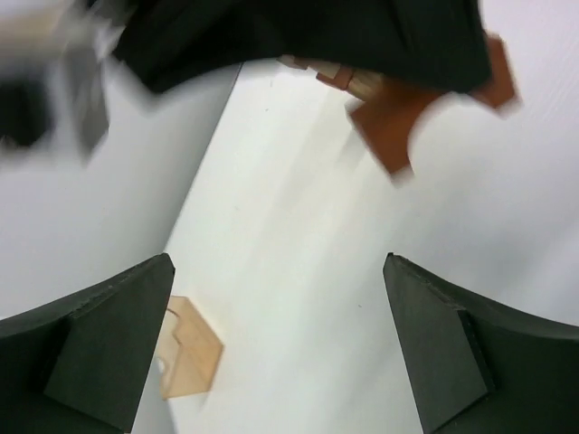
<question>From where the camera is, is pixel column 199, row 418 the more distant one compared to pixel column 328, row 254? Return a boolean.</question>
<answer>true</answer>
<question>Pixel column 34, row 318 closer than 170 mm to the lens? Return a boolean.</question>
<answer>true</answer>
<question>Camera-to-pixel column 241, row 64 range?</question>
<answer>102 mm, roughly.</answer>
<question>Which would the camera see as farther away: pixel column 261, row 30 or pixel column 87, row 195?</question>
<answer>Pixel column 87, row 195 is farther.</answer>
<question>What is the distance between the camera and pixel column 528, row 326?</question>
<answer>It's about 69 mm away.</answer>
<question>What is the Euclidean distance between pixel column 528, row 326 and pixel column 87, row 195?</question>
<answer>~729 mm</answer>
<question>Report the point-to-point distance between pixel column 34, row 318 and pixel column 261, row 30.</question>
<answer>Approximately 92 mm.</answer>
